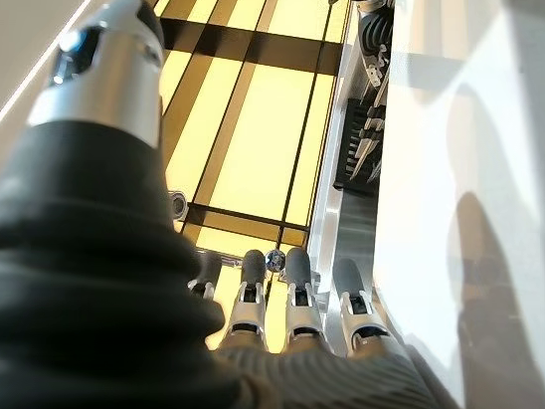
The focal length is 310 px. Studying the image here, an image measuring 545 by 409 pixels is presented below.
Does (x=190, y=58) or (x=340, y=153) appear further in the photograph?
(x=190, y=58)

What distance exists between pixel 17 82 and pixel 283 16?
2.460 ft

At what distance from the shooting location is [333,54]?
3.019ft

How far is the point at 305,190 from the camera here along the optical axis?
0.741m

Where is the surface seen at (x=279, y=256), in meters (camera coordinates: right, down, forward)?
(0.013, 0.091, 0.544)

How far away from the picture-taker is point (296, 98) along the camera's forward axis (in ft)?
2.970

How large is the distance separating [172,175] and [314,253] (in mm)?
425

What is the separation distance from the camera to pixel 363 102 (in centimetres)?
65.7

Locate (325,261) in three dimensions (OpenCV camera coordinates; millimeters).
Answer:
(94, 100, 548)

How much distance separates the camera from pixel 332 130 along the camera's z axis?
0.754 meters

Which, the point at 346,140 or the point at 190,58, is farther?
the point at 190,58

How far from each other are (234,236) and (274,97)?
44.4 cm

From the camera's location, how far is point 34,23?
2.430 feet

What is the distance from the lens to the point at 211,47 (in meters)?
0.999

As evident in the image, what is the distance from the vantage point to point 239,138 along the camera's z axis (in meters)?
0.837

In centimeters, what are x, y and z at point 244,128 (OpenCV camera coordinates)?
(-7.8, -21.1, 85.3)

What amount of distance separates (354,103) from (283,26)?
1.472ft

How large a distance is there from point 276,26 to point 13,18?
663 millimetres

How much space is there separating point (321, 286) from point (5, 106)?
32.57 inches

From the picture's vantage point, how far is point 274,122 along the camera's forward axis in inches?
34.00
